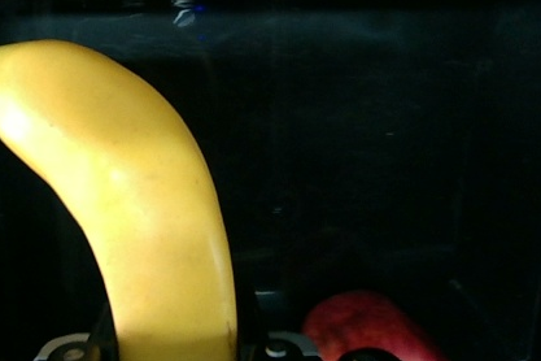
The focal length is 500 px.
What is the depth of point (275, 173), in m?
0.262
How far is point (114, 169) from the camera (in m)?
0.120
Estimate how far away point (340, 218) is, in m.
0.269
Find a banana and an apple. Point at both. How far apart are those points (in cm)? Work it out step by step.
Banana: pixel (116, 152), depth ≈ 12.0 cm
Apple: pixel (358, 318), depth ≈ 24.4 cm
Offset in the image plane ≈ 12.8 cm
Depth offset = 24.4 - 12.0 = 12.4 cm
Distance = √(offset in the image plane² + depth offset²) = √(12.8² + 12.4²) = 17.8 cm
